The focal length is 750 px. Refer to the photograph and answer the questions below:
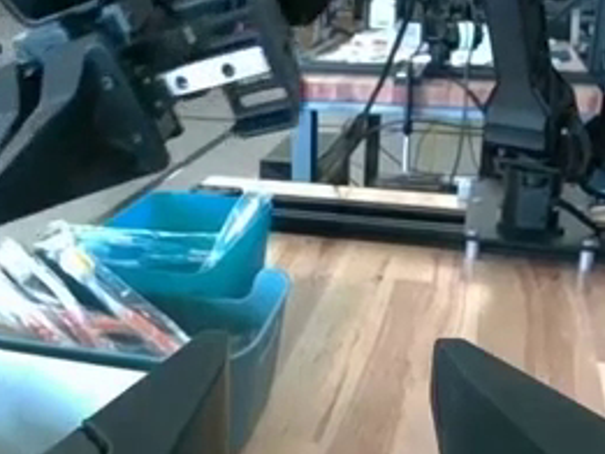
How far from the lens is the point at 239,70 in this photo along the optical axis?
0.284 m

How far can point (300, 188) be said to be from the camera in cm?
91.8

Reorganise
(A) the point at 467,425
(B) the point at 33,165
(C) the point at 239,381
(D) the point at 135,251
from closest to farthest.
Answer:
(A) the point at 467,425
(B) the point at 33,165
(C) the point at 239,381
(D) the point at 135,251

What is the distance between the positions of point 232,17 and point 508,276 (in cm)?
49.9

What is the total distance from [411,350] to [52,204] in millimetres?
366

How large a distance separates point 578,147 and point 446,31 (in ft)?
3.468

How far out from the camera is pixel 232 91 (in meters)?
0.290

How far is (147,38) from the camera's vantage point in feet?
0.943

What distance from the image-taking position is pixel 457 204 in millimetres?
862

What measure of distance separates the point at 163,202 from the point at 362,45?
1577 mm

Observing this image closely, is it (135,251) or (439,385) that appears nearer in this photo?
(439,385)

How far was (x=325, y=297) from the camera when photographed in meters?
0.664

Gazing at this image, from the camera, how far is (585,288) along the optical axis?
2.253ft

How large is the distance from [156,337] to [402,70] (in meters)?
1.405

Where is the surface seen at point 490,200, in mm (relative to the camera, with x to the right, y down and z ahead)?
(207, -29, 847)

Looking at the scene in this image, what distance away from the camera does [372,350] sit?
57.5 cm

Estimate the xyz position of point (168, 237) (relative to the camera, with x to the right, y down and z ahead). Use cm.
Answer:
(-11.4, 0.9, 62.9)

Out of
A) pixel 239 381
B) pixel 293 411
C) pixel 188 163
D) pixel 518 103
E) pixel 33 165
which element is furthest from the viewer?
pixel 188 163

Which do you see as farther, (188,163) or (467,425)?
(188,163)

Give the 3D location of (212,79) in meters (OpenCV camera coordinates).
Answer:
(-0.035, -0.056, 0.289)

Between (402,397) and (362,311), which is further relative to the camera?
(362,311)

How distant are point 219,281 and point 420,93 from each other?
124.0cm

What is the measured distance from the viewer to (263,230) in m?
0.680
